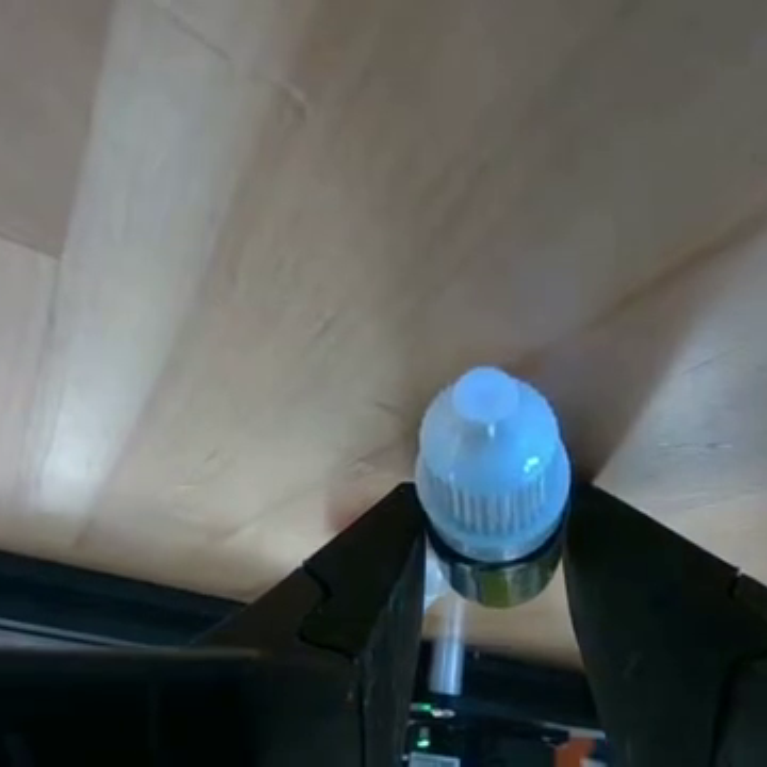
Edge to edge, how wide is the white-capped food coloring bottle @ [488, 480]? Answer in a sentence. A gripper closing on the white-capped food coloring bottle @ [488, 480] needs an opening of about 1.9 cm.
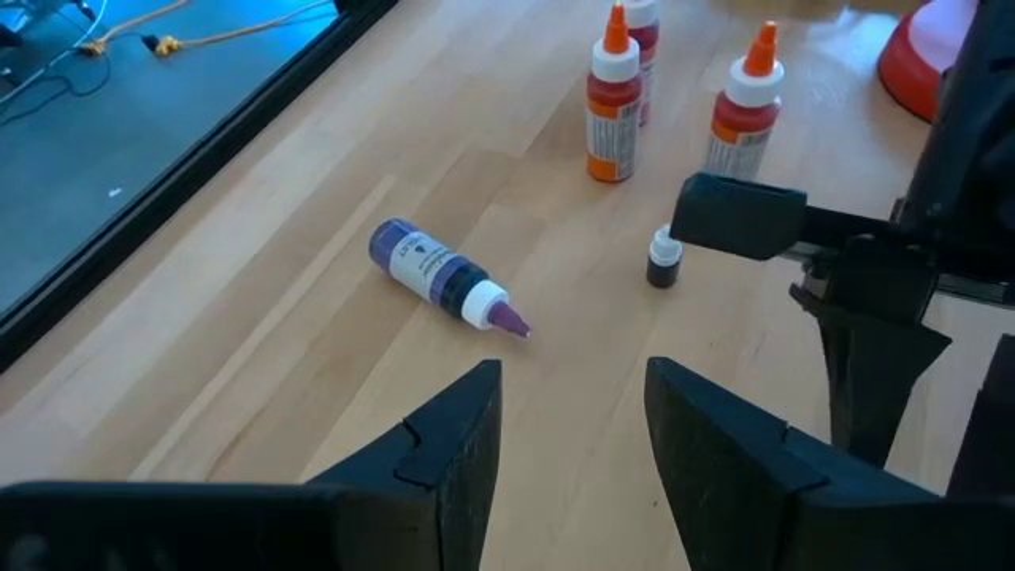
Edge to edge, how wide is the purple bottle @ [444, 278]? Answer in a sentence. A gripper closing on the purple bottle @ [444, 278] needs an opening of about 3.4 cm.
